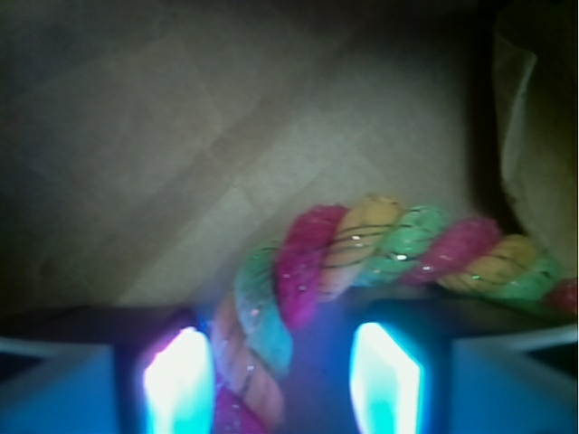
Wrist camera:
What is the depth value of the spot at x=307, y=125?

About 72 mm

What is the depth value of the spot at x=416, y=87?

About 79 mm

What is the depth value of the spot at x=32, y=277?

About 60 mm

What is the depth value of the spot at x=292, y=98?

About 71 mm

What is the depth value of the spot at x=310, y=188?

About 72 mm

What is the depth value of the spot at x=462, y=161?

About 79 mm

